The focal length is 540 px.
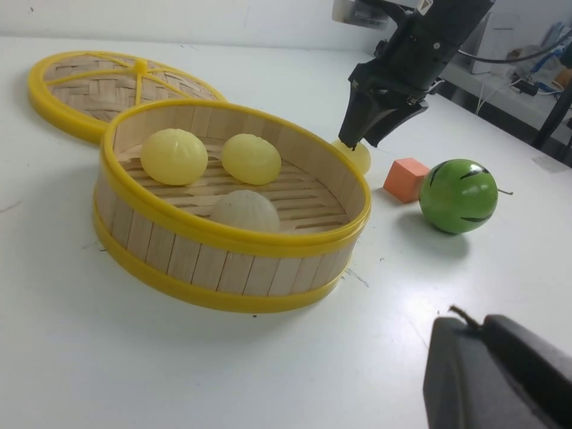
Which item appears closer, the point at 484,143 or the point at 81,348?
the point at 81,348

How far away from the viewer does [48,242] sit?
38.4cm

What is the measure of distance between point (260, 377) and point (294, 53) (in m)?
0.762

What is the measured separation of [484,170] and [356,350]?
0.858ft

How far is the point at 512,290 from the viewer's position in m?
0.521

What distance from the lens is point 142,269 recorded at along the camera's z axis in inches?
14.89

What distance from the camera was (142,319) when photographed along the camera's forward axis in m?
0.351

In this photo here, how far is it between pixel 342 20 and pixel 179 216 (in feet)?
0.936

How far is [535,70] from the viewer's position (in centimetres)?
154.0

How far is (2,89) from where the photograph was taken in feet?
1.810

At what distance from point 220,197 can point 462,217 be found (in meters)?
0.246

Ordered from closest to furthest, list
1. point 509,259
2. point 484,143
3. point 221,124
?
1. point 221,124
2. point 509,259
3. point 484,143

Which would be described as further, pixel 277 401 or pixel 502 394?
pixel 277 401

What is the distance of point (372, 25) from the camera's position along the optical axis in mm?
546

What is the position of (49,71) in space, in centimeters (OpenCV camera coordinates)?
(-25.3, -15.3, 56.9)

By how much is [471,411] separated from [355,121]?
468mm

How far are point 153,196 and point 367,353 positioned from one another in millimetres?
188

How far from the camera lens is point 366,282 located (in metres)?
0.462

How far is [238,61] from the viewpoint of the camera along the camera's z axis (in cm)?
85.7

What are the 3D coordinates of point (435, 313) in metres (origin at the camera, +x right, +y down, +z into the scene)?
(0.124, 0.082, 0.455)

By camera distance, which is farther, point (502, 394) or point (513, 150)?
point (513, 150)

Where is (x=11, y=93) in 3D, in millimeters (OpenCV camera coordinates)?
(-283, -125, 548)

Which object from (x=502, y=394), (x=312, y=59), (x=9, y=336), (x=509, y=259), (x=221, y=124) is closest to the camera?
(x=502, y=394)
